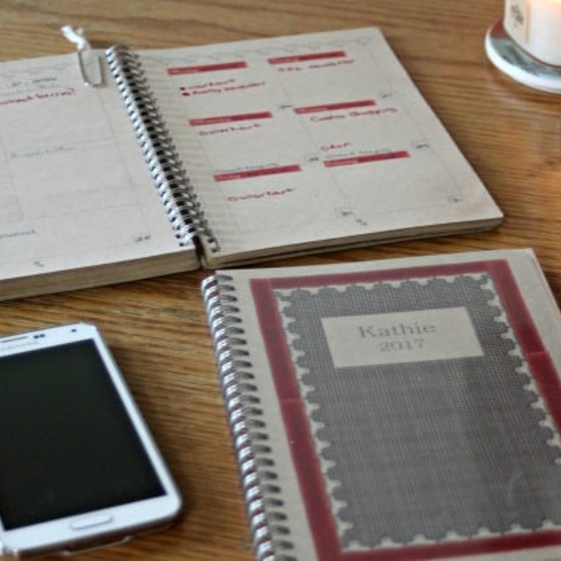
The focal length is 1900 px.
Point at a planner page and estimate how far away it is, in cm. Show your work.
Pixel: (312, 143)
Edges: (154, 95), (497, 208)
Size in pixels = √((497 - 154)² + (208 - 95)²) = 361 px
Real size ≈ 19.1 cm
Distance from the camera = focal length · real size / size in pixels = 1900 · 19.1 / 361 = 100.5 cm
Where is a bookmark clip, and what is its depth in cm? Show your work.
Pixel: (82, 55)
Edges: (70, 26), (98, 86)
Size in pixels = √((98 - 70)² + (86 - 26)²) = 66 px
Real size ≈ 3.8 cm
Distance from the camera = focal length · real size / size in pixels = 1900 · 3.8 / 66 = 109.4 cm
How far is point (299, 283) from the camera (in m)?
0.91
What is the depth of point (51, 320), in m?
0.91
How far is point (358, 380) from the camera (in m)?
0.86
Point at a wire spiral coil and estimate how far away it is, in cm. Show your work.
Pixel: (157, 147)
Edges: (117, 46), (213, 249)
Size in pixels = √((213 - 117)² + (249 - 46)²) = 225 px
Real size ≈ 11.8 cm
Distance from the camera = focal length · real size / size in pixels = 1900 · 11.8 / 225 = 99.6 cm
